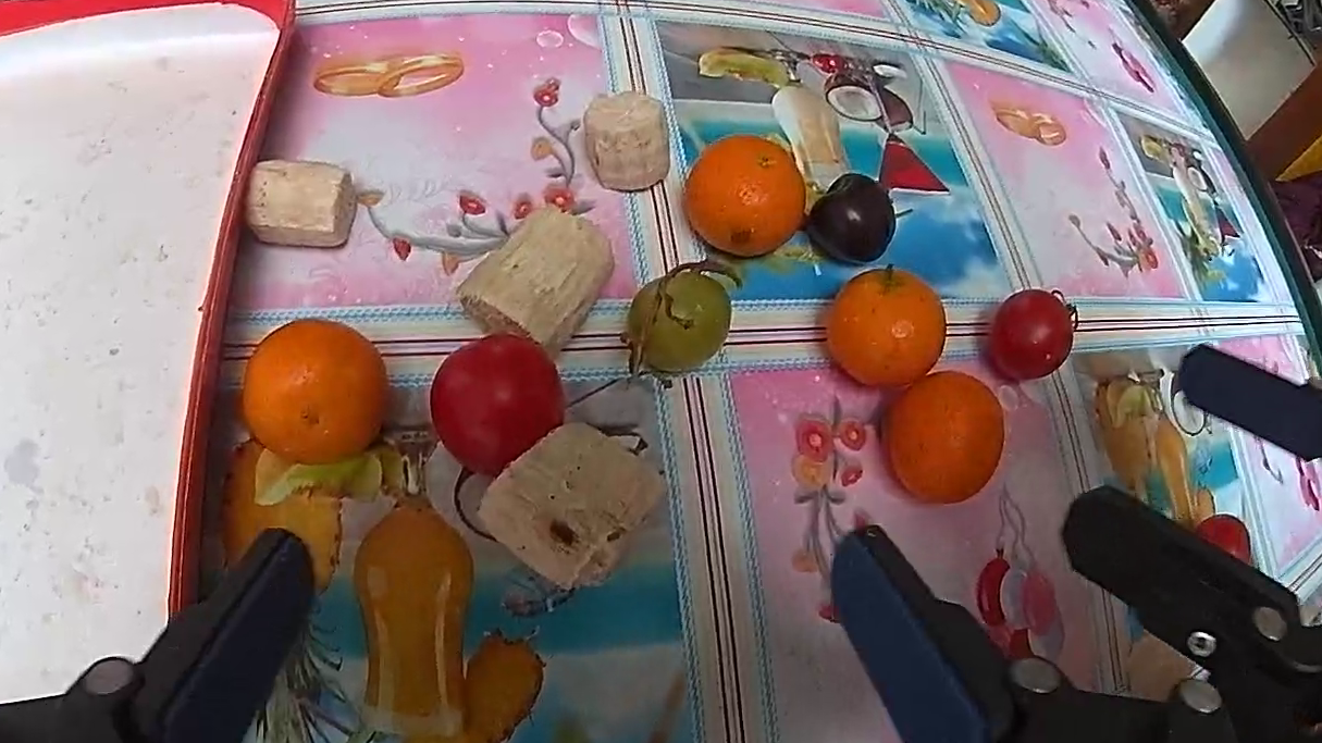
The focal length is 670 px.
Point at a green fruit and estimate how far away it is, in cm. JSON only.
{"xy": [680, 319], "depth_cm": 16.3}
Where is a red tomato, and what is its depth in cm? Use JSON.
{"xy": [494, 398], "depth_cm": 14.6}
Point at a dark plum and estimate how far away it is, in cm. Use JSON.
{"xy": [851, 215], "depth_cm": 18.8}
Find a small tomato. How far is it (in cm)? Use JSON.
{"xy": [1030, 333], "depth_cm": 17.5}
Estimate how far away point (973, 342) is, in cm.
19.8
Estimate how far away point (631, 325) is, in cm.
17.1
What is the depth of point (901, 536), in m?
0.167
